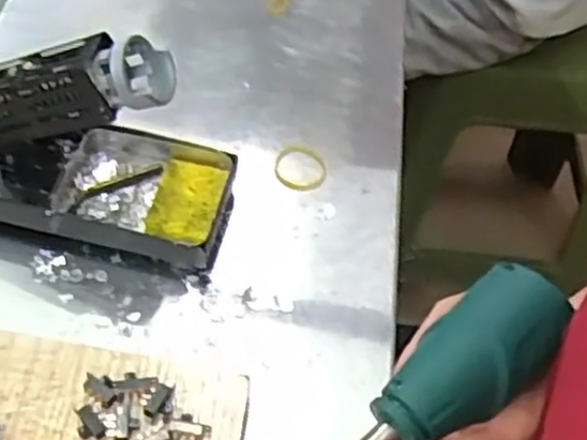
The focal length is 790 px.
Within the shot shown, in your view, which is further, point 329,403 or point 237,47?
point 237,47

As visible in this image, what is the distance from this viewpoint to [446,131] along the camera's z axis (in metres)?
1.049

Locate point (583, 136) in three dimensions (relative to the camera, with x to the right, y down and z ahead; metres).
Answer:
(0.368, -0.106, 1.080)

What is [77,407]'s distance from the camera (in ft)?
1.188

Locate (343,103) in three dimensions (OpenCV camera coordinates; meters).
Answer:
(0.033, -0.079, 0.551)

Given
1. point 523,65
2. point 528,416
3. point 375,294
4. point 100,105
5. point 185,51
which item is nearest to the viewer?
point 528,416

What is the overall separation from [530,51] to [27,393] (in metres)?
0.816

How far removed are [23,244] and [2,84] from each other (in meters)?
0.103

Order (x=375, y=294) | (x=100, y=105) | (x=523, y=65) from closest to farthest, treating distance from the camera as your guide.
(x=100, y=105) < (x=375, y=294) < (x=523, y=65)

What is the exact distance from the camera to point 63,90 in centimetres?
38.1

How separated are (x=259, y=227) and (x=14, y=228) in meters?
0.144

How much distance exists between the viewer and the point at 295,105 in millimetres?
546

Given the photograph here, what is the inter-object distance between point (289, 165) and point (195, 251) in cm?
9.9

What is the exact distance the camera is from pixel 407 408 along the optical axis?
1.029 ft

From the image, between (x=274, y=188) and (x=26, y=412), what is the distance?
0.671ft

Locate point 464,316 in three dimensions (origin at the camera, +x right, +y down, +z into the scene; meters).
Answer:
(0.069, 0.040, 0.333)

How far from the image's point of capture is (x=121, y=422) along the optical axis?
355 mm

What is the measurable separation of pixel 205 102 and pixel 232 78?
3.0cm

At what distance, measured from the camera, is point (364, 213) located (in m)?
0.484

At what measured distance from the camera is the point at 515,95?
1.040 meters

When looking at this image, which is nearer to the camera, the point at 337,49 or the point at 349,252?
the point at 349,252

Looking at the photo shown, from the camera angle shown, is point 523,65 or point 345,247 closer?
point 345,247

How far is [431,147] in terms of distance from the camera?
1.059 meters
